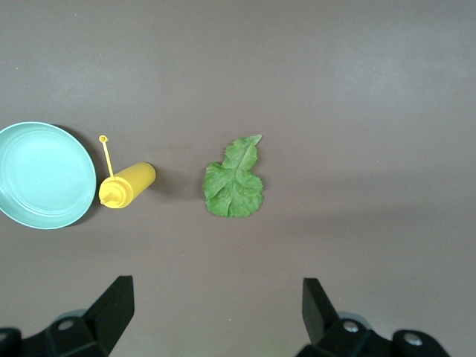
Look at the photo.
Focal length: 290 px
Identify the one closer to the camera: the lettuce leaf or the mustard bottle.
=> the mustard bottle
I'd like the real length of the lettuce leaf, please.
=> 142mm
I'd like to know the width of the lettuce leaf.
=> 96mm
